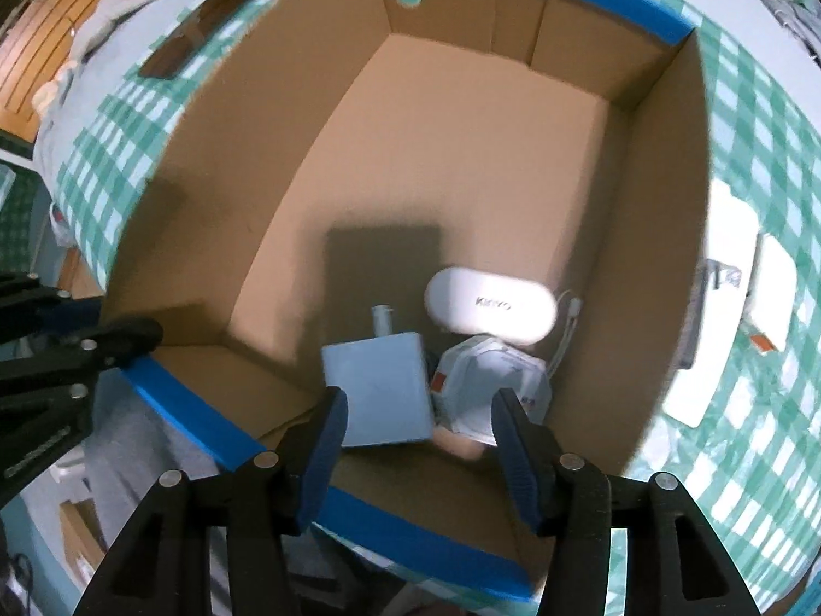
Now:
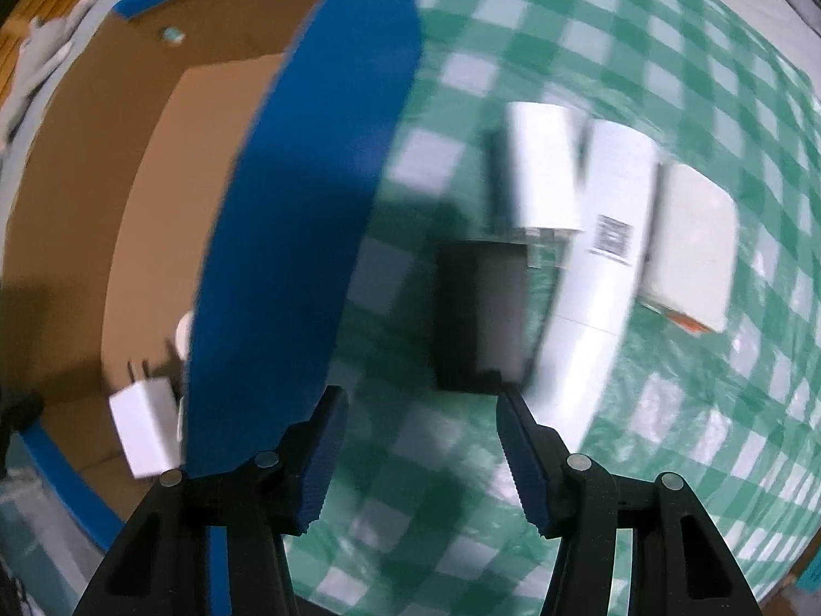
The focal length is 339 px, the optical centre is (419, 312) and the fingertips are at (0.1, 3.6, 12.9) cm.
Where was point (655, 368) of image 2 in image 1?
[742, 373]
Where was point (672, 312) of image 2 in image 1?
[755, 334]
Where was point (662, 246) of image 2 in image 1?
[755, 287]
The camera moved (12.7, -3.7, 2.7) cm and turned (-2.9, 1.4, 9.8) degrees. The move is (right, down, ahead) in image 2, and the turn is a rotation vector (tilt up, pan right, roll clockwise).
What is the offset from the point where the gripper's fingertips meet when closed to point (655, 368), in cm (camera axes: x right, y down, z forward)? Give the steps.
Same point in image 1: (742, 373)
Lens distortion: too large to triangulate
Depth by eye ≈ 15.6 cm
Right of the camera ≈ 13.4 cm
Down from the camera ≈ 3.2 cm
From the fingertips = (right, down, depth) - fingertips = (13.4, 3.2, 15.6) - (0.1, 3.6, 12.9) = (13.3, -0.4, 2.7) cm
Would the fingertips close on that exact spot? no
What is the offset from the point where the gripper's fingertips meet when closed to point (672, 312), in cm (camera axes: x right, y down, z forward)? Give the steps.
Same point in image 1: (755, 334)
Lens distortion: too large to triangulate
Depth by eye ≈ 14.4 cm
Right of the camera ≈ 13.5 cm
Down from the camera ≈ 0.0 cm
From the fingertips = (right, down, depth) - fingertips = (13.5, 0.0, 14.4) - (0.1, 3.6, 12.9) = (13.4, -3.6, 1.5) cm
Would the fingertips close on that exact spot? no
